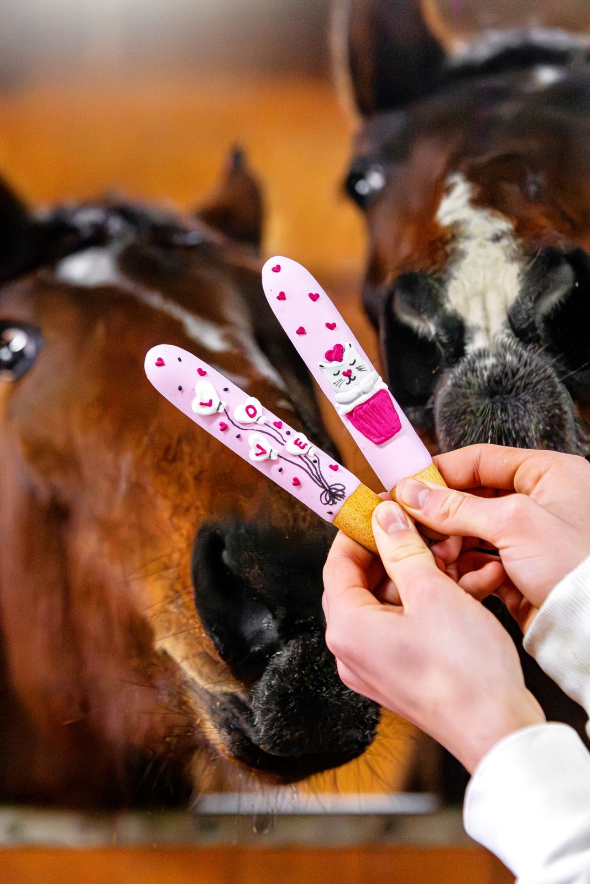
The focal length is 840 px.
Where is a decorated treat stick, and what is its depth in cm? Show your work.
Location: (346, 375)
Edges: (271, 258), (442, 484)
Apparent span = √((442 - 271)² + (484 - 258)²) = 283 px
Actual span ≈ 13.5 cm
Distance from the camera = focal length · actual span / apparent span = 840 · 13.5 / 283 = 40.1 cm
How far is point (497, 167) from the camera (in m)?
0.455
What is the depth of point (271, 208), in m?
0.488
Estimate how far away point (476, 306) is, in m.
0.436
